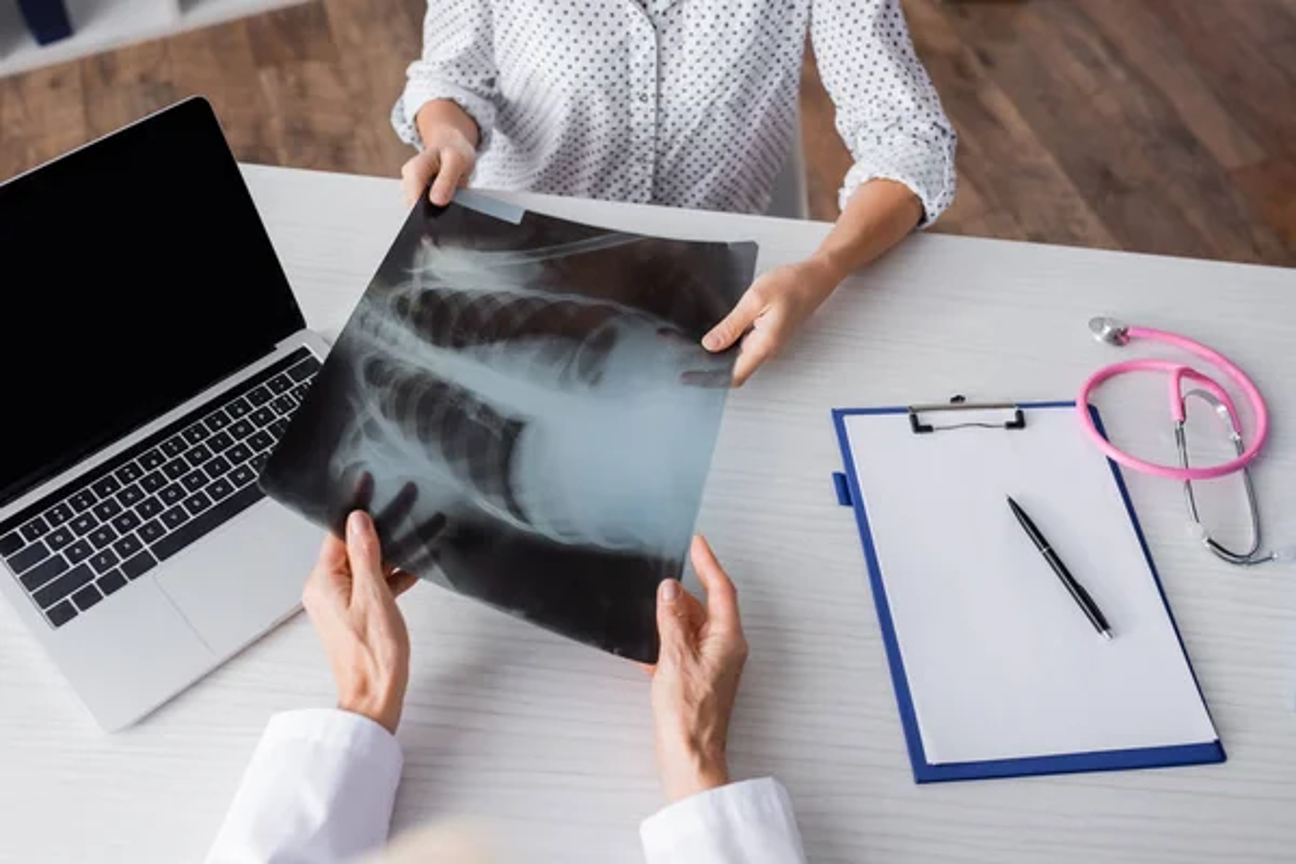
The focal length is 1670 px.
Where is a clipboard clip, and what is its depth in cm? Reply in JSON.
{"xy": [966, 407], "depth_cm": 143.6}
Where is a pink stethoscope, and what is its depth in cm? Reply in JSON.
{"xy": [1178, 415], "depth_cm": 143.3}
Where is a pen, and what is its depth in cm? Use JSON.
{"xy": [1063, 573], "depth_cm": 133.4}
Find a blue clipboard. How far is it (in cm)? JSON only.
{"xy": [897, 666], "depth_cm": 129.0}
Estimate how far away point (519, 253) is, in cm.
144.7
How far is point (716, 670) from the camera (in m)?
1.235
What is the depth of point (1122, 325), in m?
1.500
